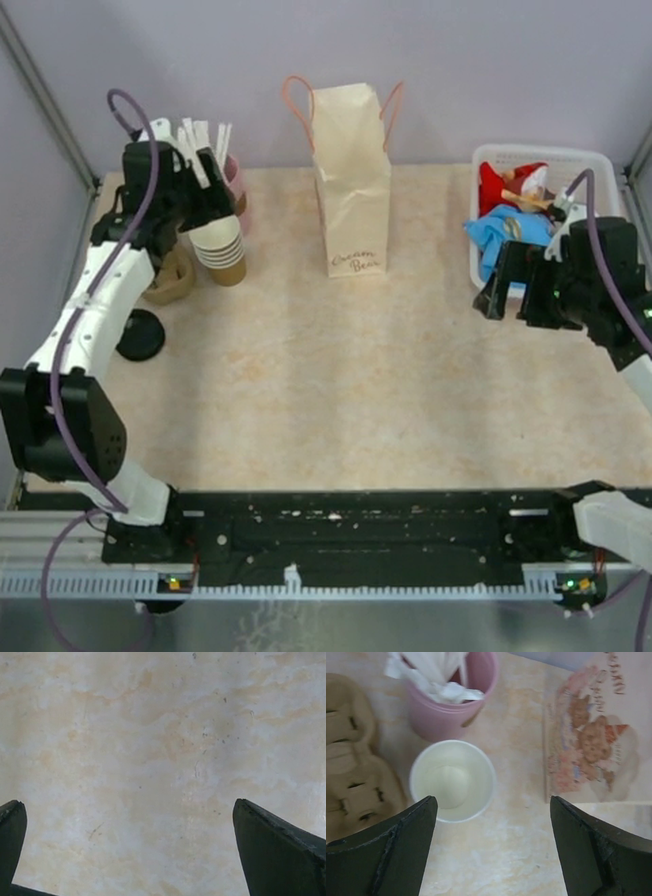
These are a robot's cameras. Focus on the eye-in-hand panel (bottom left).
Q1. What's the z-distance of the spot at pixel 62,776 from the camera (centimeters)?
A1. About 42.1 cm from the camera.

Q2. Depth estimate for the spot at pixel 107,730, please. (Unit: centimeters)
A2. Maybe 39.7 cm.

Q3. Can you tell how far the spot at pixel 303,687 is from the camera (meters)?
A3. It's roughly 0.336 m from the lens.

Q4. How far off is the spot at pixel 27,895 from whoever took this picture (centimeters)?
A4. It's about 46.2 cm away.

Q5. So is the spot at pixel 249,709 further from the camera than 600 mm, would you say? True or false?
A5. false

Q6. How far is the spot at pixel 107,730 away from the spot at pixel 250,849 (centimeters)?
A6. Looks like 29.3 cm.

